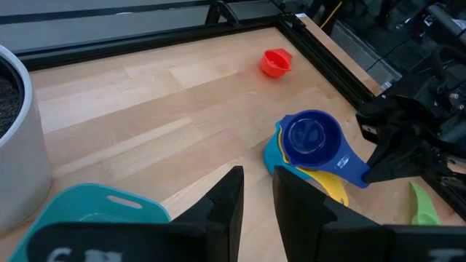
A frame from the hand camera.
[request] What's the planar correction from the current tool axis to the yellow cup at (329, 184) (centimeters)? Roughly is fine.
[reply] 11 cm right, 12 cm down
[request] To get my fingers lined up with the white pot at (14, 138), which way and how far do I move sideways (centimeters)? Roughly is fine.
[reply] 15 cm left
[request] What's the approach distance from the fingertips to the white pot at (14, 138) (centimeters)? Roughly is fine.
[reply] 4 cm
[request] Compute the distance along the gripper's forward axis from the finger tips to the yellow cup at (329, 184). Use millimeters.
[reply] 175 mm
